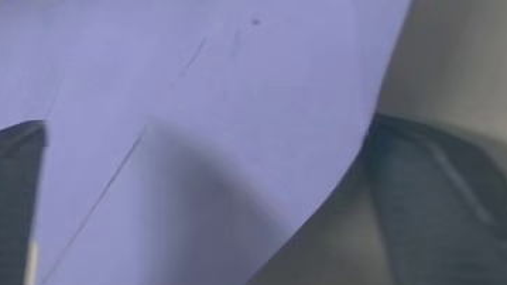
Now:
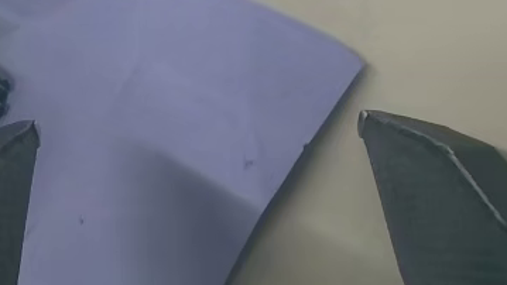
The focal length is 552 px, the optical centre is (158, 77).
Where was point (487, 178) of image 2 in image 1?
on the gripper
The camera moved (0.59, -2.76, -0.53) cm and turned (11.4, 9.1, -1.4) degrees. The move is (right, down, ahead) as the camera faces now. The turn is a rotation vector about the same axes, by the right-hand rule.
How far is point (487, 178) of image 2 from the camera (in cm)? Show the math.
Same point in image 1: it moves with the camera, so can't triangulate
Depth by eye ≈ 7.0 cm
